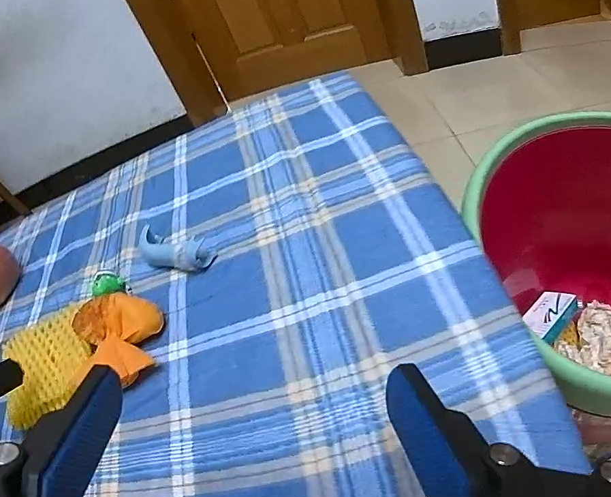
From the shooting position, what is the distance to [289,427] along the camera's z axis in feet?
0.606

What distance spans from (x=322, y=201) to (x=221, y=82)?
1.684m

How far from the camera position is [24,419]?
0.699 feet

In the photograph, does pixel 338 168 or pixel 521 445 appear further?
pixel 338 168

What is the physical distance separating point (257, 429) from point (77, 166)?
1.895 metres

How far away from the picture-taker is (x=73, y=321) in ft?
0.794

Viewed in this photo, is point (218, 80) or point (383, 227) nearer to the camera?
point (383, 227)

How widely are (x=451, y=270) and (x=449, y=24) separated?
61.24 inches

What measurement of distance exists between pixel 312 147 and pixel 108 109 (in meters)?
1.537

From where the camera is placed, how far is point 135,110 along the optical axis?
1.563 m

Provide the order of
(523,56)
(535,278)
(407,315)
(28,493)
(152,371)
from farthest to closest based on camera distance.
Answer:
(523,56)
(535,278)
(152,371)
(407,315)
(28,493)

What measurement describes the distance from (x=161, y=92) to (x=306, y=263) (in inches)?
60.23

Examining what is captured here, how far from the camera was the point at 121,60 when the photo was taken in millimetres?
1398

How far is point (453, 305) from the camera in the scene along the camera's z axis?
202 millimetres

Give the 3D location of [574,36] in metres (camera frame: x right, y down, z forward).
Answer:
(1.285, -0.973, 1.465)

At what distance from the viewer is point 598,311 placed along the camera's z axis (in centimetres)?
37.9

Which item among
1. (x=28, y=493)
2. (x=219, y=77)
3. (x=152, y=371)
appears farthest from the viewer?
(x=219, y=77)

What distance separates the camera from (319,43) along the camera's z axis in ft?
5.398

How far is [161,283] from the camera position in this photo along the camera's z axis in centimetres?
28.1

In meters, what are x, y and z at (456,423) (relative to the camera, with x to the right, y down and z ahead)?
(0.035, 0.039, 0.084)

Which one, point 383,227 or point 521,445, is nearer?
point 521,445

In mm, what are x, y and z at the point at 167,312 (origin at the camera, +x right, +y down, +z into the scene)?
(-89, 42, 260)

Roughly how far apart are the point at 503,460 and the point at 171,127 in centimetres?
176.0
